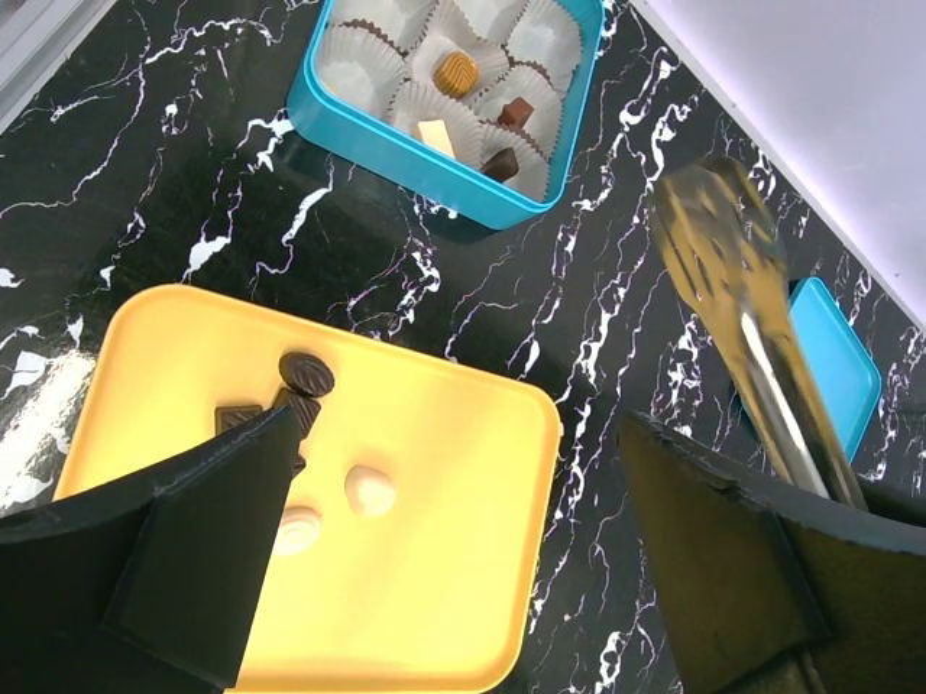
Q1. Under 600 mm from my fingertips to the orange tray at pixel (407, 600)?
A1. yes

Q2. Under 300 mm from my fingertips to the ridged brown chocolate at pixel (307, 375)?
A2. yes

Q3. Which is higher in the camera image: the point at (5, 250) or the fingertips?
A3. the point at (5, 250)

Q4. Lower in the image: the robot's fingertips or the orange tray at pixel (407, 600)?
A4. the orange tray at pixel (407, 600)

